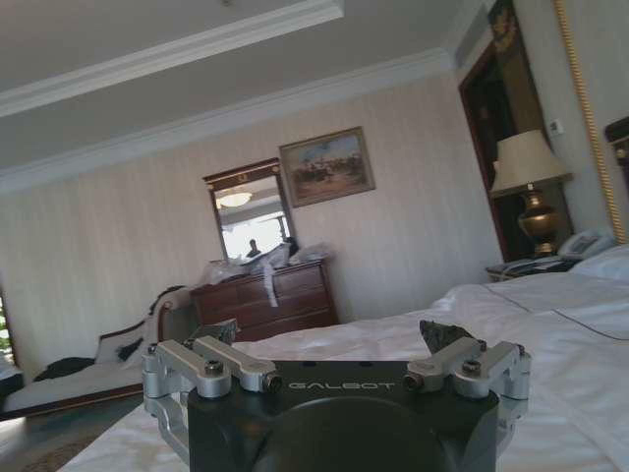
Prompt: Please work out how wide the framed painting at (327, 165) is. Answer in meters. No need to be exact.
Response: Roughly 0.82 m.

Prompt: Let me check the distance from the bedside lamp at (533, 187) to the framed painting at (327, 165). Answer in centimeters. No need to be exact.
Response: It comes to 189 cm.

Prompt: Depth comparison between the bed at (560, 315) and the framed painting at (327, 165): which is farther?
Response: The framed painting is further away.

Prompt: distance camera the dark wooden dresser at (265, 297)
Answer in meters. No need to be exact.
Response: About 3.22 m.

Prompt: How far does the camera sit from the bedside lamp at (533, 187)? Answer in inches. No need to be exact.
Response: Approximately 87 in.

